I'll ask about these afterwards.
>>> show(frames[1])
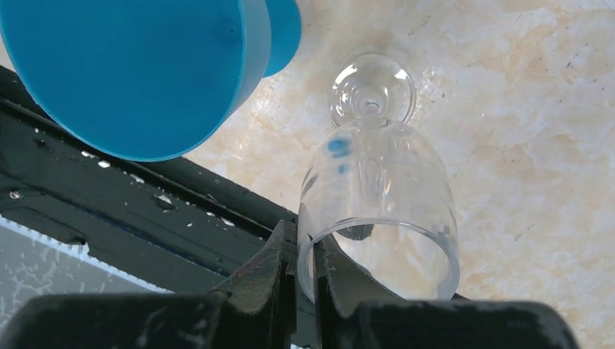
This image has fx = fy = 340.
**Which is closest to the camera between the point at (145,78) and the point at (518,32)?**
point at (145,78)

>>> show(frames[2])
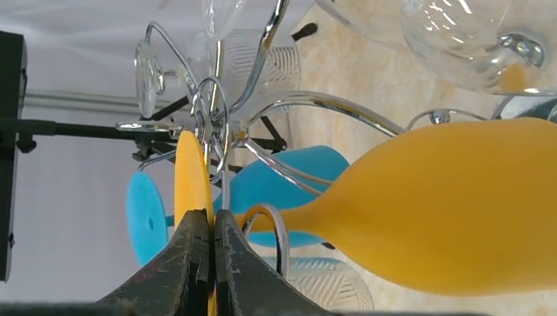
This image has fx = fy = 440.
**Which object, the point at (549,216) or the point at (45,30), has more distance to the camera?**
point at (45,30)

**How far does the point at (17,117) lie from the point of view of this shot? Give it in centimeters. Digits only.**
60.0

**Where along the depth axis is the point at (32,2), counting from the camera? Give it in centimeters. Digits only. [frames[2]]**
62.6

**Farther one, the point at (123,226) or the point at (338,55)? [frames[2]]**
point at (123,226)

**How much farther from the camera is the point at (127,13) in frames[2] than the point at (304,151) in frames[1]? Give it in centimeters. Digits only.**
38.9

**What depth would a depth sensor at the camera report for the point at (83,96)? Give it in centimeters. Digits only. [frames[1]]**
12.8

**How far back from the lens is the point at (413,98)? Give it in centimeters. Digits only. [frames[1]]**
27.0

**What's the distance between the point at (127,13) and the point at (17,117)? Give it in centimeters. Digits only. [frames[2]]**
24.0

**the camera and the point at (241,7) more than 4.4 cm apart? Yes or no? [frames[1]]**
Yes

